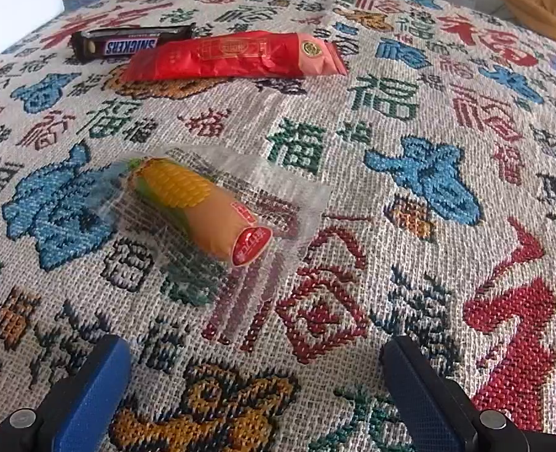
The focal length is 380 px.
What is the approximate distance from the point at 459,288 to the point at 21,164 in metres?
0.23

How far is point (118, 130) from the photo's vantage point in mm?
193

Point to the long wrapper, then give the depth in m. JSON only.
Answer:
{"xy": [240, 55], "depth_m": 0.210}

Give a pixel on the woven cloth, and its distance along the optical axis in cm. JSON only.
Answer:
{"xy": [534, 213], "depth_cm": 16.5}

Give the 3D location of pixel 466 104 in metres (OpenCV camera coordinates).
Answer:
(0.128, -0.083, 0.226)

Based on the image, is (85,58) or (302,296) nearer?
(302,296)

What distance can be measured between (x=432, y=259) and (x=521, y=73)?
0.865 feet

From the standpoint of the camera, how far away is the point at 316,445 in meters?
0.10

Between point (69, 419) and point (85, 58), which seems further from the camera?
point (85, 58)

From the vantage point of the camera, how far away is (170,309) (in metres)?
0.12

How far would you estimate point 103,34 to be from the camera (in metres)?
0.24

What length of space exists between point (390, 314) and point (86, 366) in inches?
3.86

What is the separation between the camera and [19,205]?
0.15 meters

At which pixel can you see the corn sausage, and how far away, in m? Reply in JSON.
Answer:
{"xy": [196, 208], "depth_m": 0.133}

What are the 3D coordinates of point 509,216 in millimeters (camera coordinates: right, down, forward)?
(114, -5, 162)

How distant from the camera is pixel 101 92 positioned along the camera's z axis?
222 millimetres

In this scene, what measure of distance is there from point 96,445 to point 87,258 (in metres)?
0.08

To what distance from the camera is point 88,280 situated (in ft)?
0.43

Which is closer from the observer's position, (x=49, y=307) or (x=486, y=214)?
(x=49, y=307)

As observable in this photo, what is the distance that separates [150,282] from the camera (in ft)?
0.43
